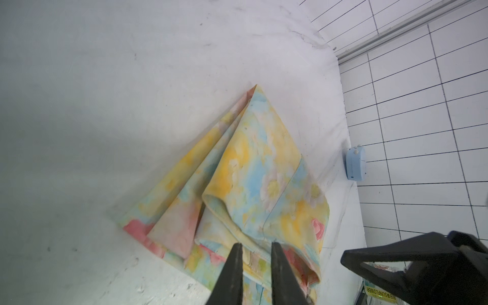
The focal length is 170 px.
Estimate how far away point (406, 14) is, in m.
0.52
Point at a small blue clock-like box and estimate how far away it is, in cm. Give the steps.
Location: (356, 155)
Edges: (355, 147), (355, 180)
Size in pixels = 180 - 147 = 33 px
Actual size ~ 8.9 cm
Distance = focal length * actual size / size in pixels = 170 * 8.9 / 33 = 45.8 cm
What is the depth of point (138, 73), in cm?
13.2
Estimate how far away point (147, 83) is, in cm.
13.5
